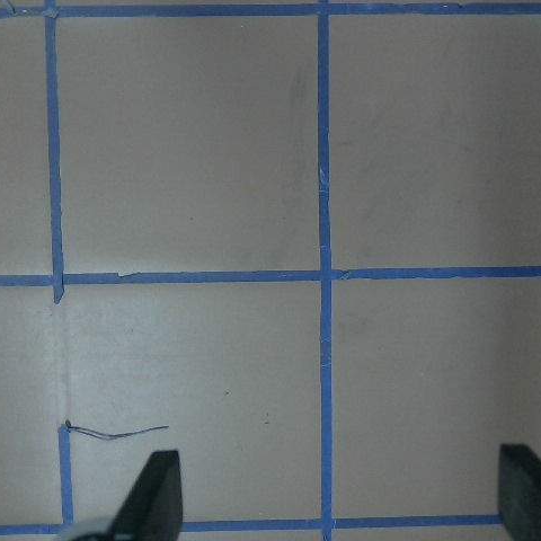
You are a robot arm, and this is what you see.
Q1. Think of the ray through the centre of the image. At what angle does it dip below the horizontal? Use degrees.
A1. 85

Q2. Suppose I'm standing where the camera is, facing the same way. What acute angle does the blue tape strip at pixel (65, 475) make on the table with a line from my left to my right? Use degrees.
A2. 89

